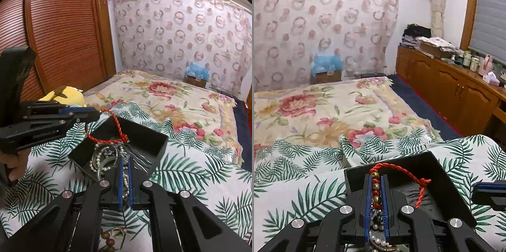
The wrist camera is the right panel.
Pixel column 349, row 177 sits 7.1 inches from the camera.
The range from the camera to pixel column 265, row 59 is 52.3 inches.
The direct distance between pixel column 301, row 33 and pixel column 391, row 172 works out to 73.8 inches.
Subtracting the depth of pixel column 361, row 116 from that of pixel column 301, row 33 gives 20.2 inches.
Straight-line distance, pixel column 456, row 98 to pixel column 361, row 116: 39.3 inches.
